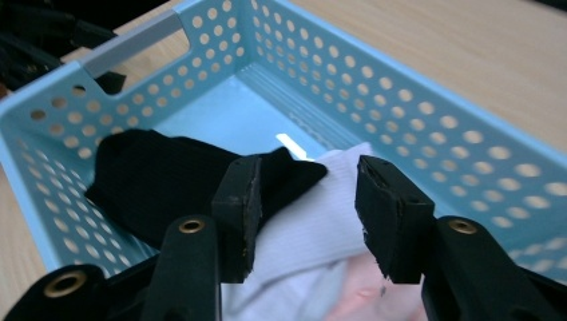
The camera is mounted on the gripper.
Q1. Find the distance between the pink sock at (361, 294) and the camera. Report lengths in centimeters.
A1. 17.7 centimeters or so.

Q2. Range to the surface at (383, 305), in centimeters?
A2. 16.7 centimeters, roughly.

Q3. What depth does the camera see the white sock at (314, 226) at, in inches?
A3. Around 7.4 inches.

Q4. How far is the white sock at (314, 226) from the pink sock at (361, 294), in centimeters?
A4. I'd say 4.9 centimeters.

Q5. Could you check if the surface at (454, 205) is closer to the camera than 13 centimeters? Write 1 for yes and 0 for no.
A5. 0

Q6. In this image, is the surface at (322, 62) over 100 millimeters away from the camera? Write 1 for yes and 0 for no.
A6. 1

